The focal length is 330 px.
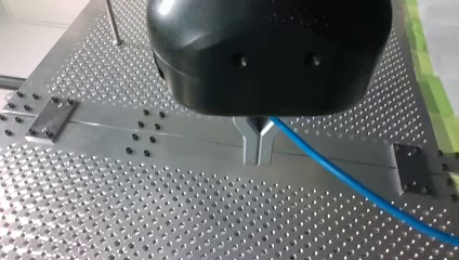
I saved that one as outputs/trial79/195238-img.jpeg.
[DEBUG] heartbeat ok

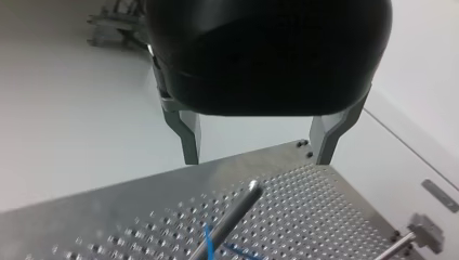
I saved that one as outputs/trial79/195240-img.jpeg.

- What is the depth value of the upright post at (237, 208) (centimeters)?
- The upright post at (237, 208) sits about 22.0 cm away.
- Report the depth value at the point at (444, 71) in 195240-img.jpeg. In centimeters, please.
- Maybe 95.2 cm.
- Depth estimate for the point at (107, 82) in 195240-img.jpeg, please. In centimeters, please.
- The depth is 168.8 cm.
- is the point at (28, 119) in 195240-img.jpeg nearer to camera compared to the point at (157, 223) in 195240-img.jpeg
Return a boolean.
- False
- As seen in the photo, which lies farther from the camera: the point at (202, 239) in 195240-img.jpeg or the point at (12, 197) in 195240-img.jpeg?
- Probably the point at (12, 197) in 195240-img.jpeg.
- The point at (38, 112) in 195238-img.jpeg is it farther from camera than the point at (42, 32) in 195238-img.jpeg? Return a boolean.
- False
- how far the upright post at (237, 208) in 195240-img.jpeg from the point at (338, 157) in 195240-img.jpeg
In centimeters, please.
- Around 100.8 cm, point to point.
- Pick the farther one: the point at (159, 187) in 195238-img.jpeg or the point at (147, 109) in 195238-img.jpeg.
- That would be the point at (147, 109) in 195238-img.jpeg.
